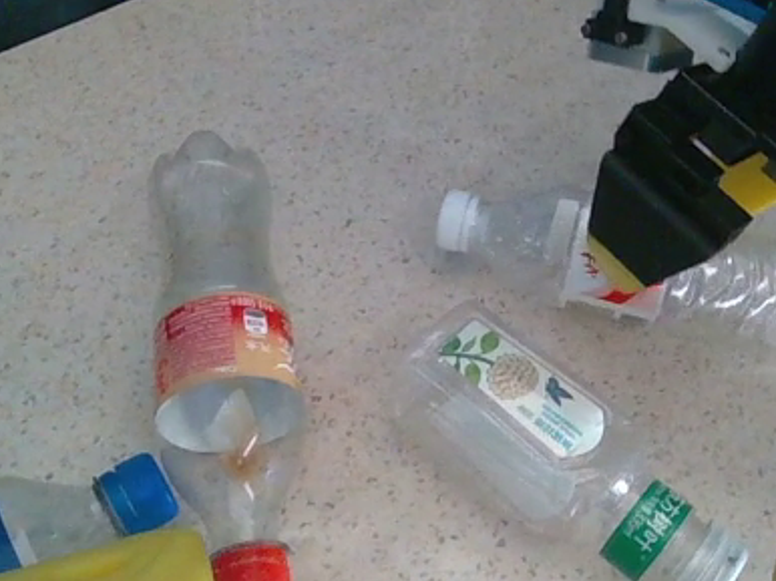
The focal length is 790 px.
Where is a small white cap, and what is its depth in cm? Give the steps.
Pixel: (459, 216)
Edges: (448, 251), (465, 191)
Apparent span = √((465 − 448)² + (251 − 191)²) = 62 px
True span ≈ 3.3 cm
Distance from the camera = focal length × true span ÷ apparent span = 790 × 3.3 ÷ 62 = 42.0 cm
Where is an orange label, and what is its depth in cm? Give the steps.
Pixel: (222, 336)
Edges: (155, 351), (291, 337)
Apparent span = √((291 − 155)² + (351 − 337)²) = 137 px
True span ≈ 5.7 cm
Distance from the camera = focal length × true span ÷ apparent span = 790 × 5.7 ÷ 137 = 32.9 cm
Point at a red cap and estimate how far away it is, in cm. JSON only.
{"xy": [252, 571], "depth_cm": 28.7}
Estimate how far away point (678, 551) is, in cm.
30.5
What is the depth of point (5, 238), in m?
0.429
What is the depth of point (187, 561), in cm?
8.7
